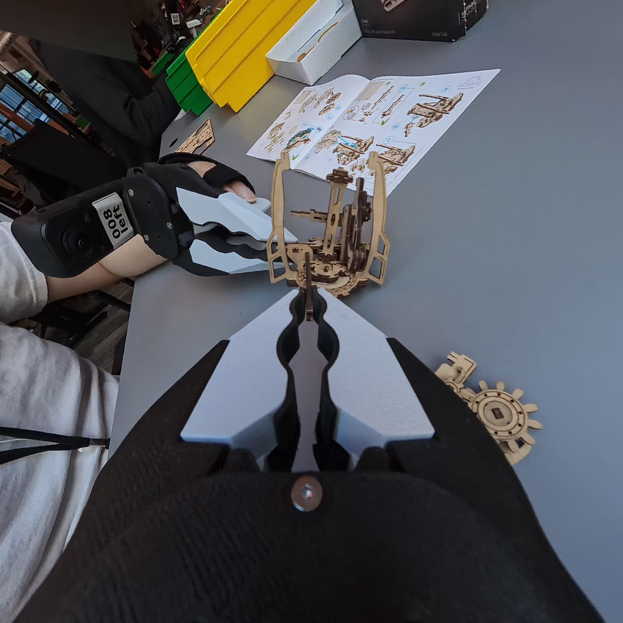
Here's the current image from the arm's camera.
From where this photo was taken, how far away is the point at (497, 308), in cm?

Approximately 14.1 centimeters.

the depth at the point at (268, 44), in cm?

I'd say 48.5 centimeters.

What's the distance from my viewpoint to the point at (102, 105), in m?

Roughly 0.868 meters from the viewpoint.

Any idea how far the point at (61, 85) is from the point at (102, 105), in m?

Somewhere around 0.115 meters.

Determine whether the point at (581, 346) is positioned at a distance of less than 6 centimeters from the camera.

nope

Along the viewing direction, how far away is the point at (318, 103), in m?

0.345 meters from the camera.

